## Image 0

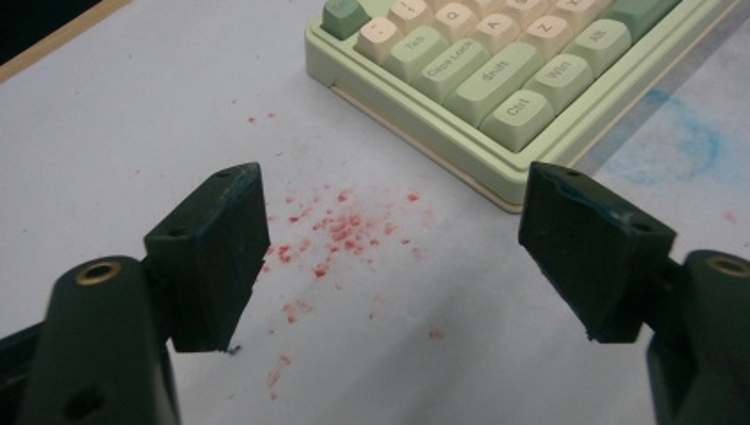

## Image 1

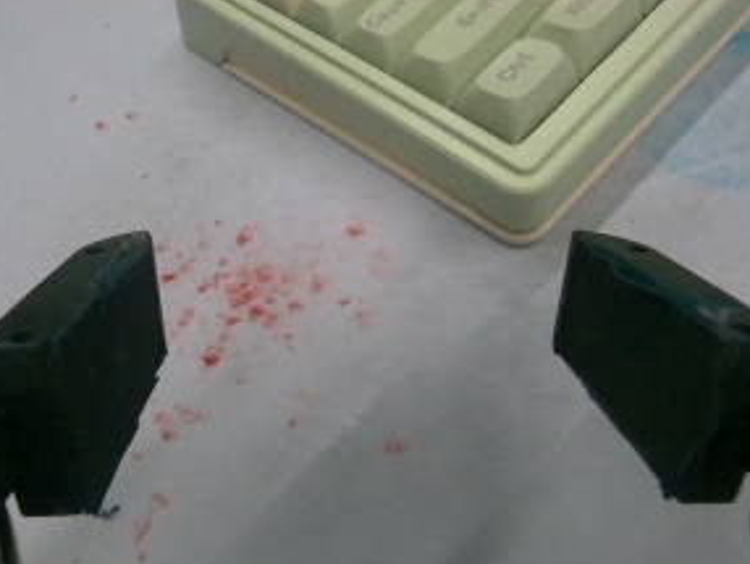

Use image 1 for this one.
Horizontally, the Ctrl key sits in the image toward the right.
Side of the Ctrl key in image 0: right.
